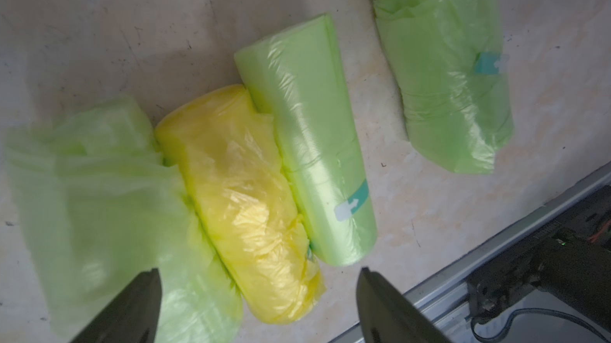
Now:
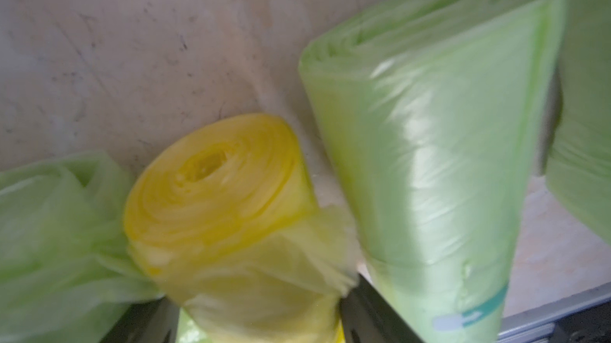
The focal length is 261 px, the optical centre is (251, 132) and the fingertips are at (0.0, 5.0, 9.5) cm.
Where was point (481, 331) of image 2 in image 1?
[363, 219]
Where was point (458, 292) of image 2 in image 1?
[340, 180]
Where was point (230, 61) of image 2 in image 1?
[215, 57]
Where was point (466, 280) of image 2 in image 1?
[340, 169]
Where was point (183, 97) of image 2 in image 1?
[187, 77]
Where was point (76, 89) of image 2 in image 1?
[124, 69]
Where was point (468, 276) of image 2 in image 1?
[340, 166]
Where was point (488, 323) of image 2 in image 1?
[365, 211]
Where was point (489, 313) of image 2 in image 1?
[362, 201]
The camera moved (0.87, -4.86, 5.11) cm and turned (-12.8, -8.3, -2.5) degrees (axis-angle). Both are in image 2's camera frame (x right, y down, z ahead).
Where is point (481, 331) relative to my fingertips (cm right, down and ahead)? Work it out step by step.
Match in image 1: (363, 219)
Lens distortion: small
Without the rotation = (363, 219) rotated by (12.8, 8.3, 2.5) degrees = (401, 167)
Disparity in y = 167 − 331 = -164 px
Pixels from centre = 167 − 132 = 35 px
Depth = (focal length × move down − pixels from centre × move ahead) / disparity = (261 × (-4.86) − 35 × 5.11) / (-164) = (-1268.46 − 178.85) / (-164) = -1447.31 / (-164) = 8.8 cm
Right of the camera ≈ 7.8 cm
Down from the camera ≈ 6.4 cm
Offset = (right, down, depth) − fingertips = (7.8, 6.4, 8.8) − (0.0, 5.0, 9.5) = (7.8, 1.4, -0.7) cm
Between the fingers? no
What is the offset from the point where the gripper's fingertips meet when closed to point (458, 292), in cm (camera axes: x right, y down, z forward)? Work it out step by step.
Match in image 1: (340, 180)
Lens distortion: small
Without the rotation = (340, 180) rotated by (12.8, 8.3, 2.5) degrees = (382, 127)
Disparity in y = 127 − 292 = -165 px
Pixels from centre = 127 − 132 = -5 px
Depth = (focal length × move down − pixels from centre × move ahead) / disparity = (261 × (-4.86) − (-5) × 5.11) / (-165) = (-1268.46 − (-25.55)) / (-165) = -1242.91 / (-165) = 7.5 cm
Right of the camera ≈ 6.0 cm
Down from the camera ≈ 4.3 cm
Offset = (right, down, depth) − fingertips = (6.0, 4.3, 7.5) − (0.0, 5.0, 9.5) = (6.0, -0.7, -2.0) cm
Between the fingers? no
